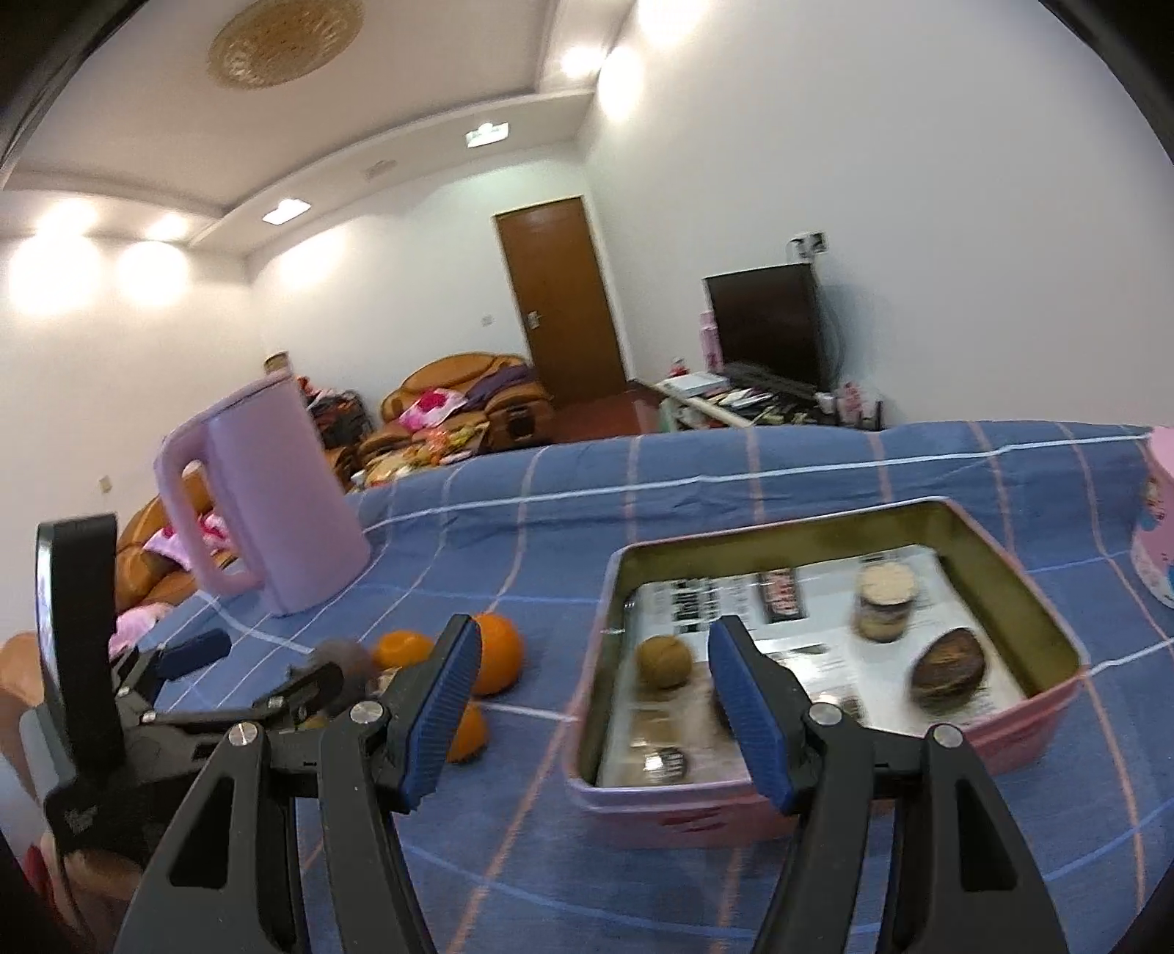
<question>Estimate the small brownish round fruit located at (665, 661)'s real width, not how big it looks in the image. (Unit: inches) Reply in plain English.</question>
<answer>The true width of the small brownish round fruit located at (665, 661) is 1.1 inches.</answer>
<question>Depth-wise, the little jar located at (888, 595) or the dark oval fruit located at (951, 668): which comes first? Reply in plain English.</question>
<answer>Of the little jar located at (888, 595) and the dark oval fruit located at (951, 668), nearest the camera position is the dark oval fruit.</answer>
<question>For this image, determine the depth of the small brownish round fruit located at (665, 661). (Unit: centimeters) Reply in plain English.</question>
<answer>The small brownish round fruit located at (665, 661) is at a depth of 20.2 centimeters.</answer>
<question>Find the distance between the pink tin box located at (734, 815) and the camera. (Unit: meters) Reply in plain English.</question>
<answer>Measured from the camera, the pink tin box located at (734, 815) is 0.113 meters away.</answer>
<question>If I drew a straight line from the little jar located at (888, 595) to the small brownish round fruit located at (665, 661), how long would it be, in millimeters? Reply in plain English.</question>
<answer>The 3D distance between the little jar located at (888, 595) and the small brownish round fruit located at (665, 661) comes to 114 millimeters.</answer>
